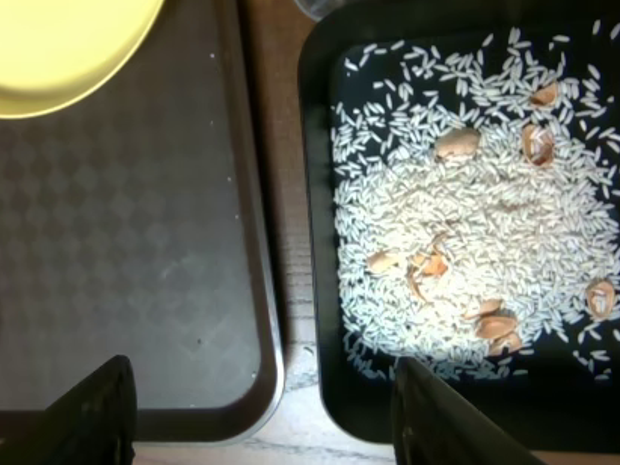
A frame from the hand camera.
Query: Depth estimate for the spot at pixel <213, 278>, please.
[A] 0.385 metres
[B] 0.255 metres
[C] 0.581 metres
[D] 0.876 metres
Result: [B] 0.255 metres
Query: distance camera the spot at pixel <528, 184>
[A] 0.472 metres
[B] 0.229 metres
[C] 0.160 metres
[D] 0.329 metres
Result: [B] 0.229 metres
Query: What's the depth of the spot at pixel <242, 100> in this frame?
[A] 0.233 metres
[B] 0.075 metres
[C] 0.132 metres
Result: [A] 0.233 metres
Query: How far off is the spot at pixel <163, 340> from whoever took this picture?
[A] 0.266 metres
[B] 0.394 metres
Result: [A] 0.266 metres
